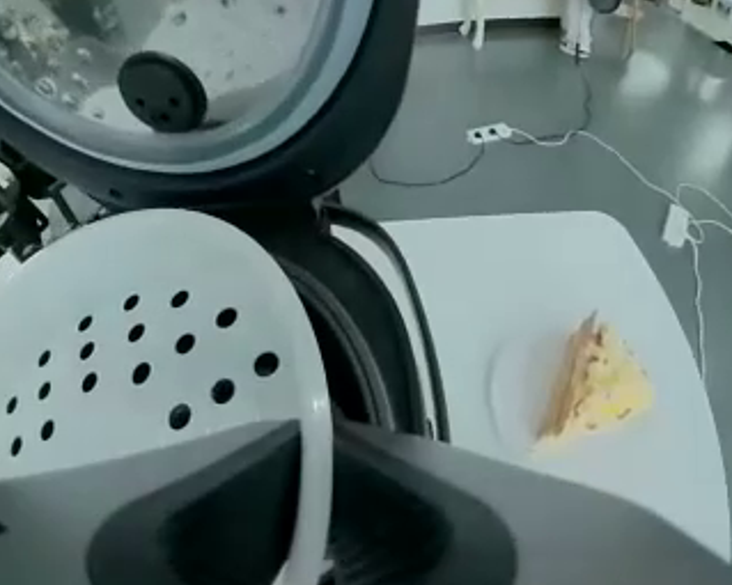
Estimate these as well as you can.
<question>Farther one, the cake slice at column 593, row 377 or pixel column 519, row 310?
A: pixel column 519, row 310
B: the cake slice at column 593, row 377</question>
<answer>A: pixel column 519, row 310</answer>
<question>quick check: pixel column 542, row 262 or pixel column 535, row 42 closer to cam?
A: pixel column 542, row 262
B: pixel column 535, row 42</question>
<answer>A: pixel column 542, row 262</answer>
<question>How far into the scene is pixel column 483, row 67, counting from the camera?
A: 207.3 cm
B: 26.7 cm
C: 104.7 cm
D: 52.9 cm</question>
<answer>A: 207.3 cm</answer>
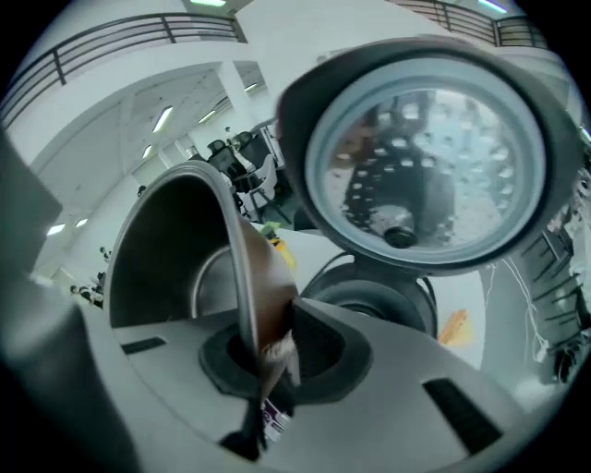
<question>Farther one, pixel column 256, row 185 or pixel column 324, row 227?
A: pixel column 324, row 227
B: pixel column 256, row 185</question>
<answer>B: pixel column 256, row 185</answer>
<question>quick check: pixel column 247, row 180 or pixel column 270, row 172 closer to cam?
A: pixel column 247, row 180
B: pixel column 270, row 172</question>
<answer>B: pixel column 270, row 172</answer>
<question>How far into the scene is pixel column 309, row 197, counting from the camera?
A: 34.5 cm
B: 17.7 cm</question>
<answer>B: 17.7 cm</answer>
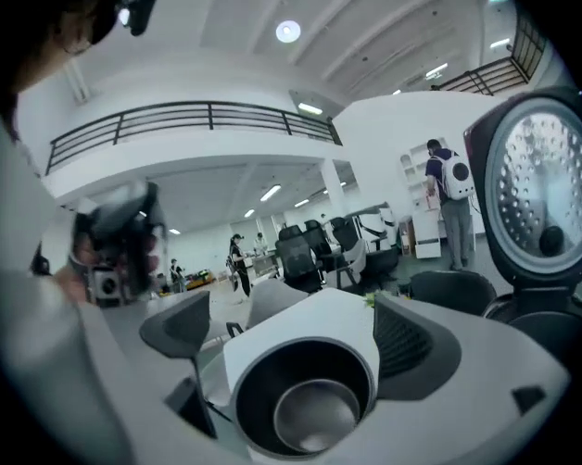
<question>Farther one, pixel column 411, row 163 or the table at column 317, row 315?
A: the table at column 317, row 315
B: pixel column 411, row 163</question>
<answer>B: pixel column 411, row 163</answer>
<question>quick check: pixel column 275, row 340 or pixel column 295, row 230 closer to cam?
A: pixel column 295, row 230
B: pixel column 275, row 340</question>
<answer>B: pixel column 275, row 340</answer>
<question>How far into the scene is pixel column 321, row 159, counting from the camera?
A: 273.6 cm
B: 183.0 cm</question>
<answer>A: 273.6 cm</answer>
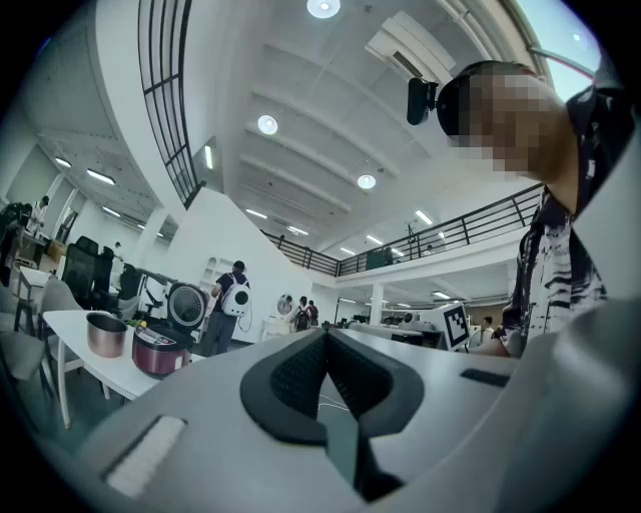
<question>Farther one, pixel column 378, row 314 or pixel column 296, row 170?
A: pixel column 296, row 170
B: pixel column 378, row 314</question>
<answer>A: pixel column 296, row 170</answer>
<question>quick check: pixel column 250, row 255 or pixel column 359, row 307 closer to cam?
A: pixel column 359, row 307
B: pixel column 250, row 255</question>
<answer>B: pixel column 250, row 255</answer>
<question>How far into the scene is pixel column 449, row 244, counting from the camera?
A: 659.4 cm
B: 308.7 cm</question>
<answer>B: 308.7 cm</answer>
